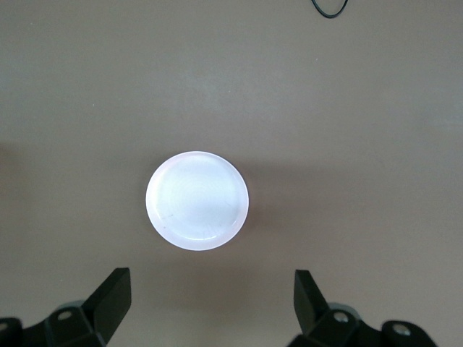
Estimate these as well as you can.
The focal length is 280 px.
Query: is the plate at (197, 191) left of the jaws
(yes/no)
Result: yes
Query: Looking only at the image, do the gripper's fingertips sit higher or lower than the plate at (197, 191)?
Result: lower
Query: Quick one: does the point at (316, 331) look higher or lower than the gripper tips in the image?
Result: lower
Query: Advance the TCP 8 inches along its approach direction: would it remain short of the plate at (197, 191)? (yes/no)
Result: yes
